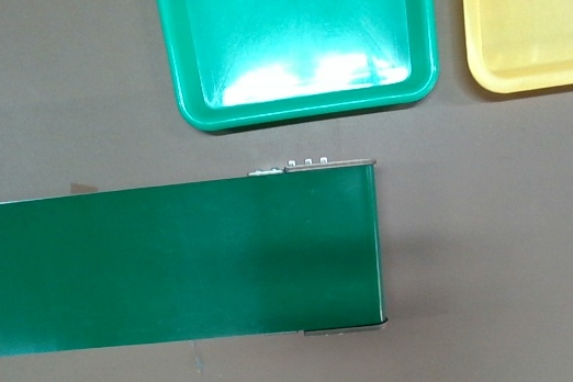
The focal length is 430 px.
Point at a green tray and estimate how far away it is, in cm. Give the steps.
Pixel: (266, 55)
Edges: (169, 59), (436, 59)
Apparent size = 436 − 169 = 267 px
Physical size ≈ 25.3 cm
Depth = focal length × physical size ÷ apparent size = 430 × 25.3 ÷ 267 = 40.7 cm
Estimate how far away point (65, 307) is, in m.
0.401
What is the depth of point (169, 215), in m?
0.382
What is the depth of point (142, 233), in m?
0.386
